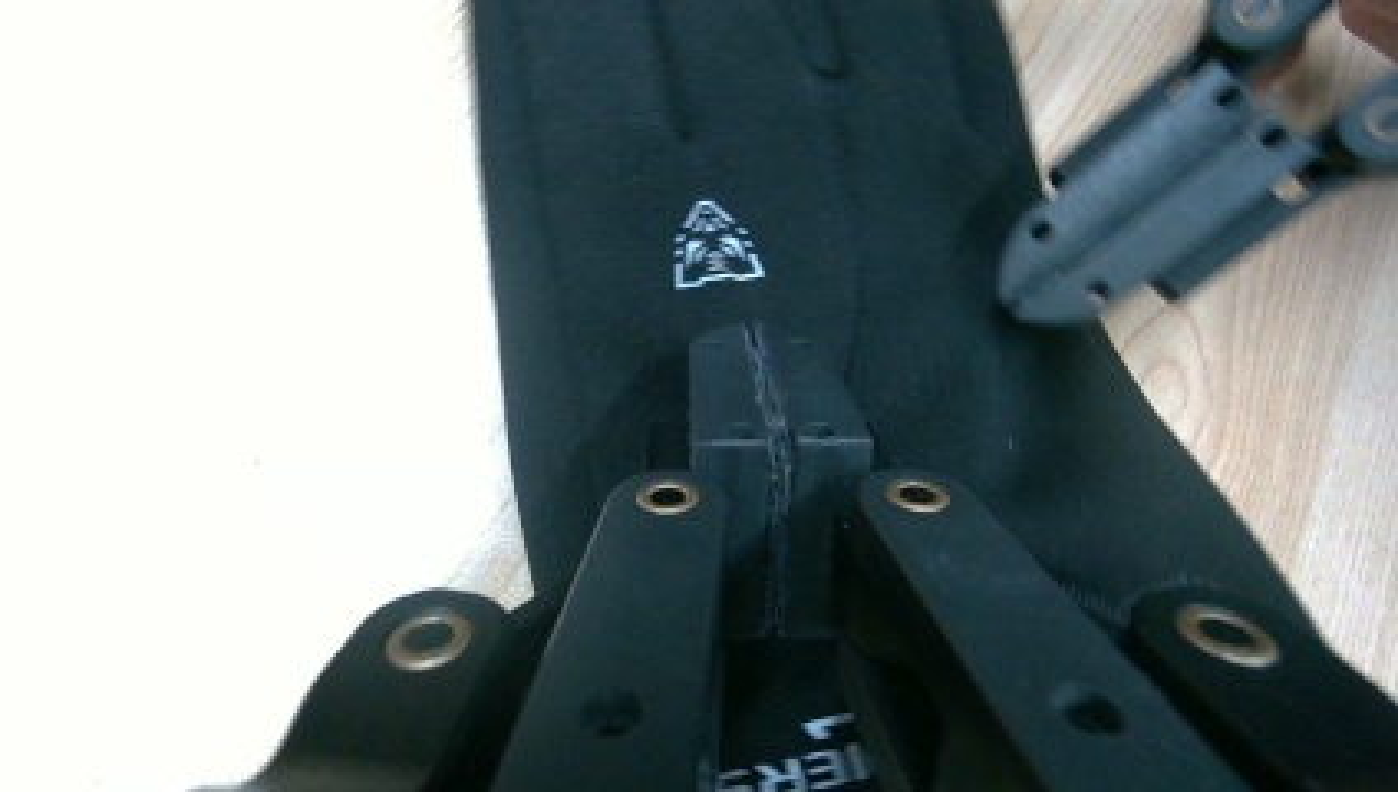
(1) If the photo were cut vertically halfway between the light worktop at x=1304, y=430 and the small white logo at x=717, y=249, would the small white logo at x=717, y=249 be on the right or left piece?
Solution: left
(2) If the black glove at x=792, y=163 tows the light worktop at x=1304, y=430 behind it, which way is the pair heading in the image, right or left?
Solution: left
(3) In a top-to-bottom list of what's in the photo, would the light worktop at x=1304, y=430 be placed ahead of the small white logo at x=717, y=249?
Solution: no
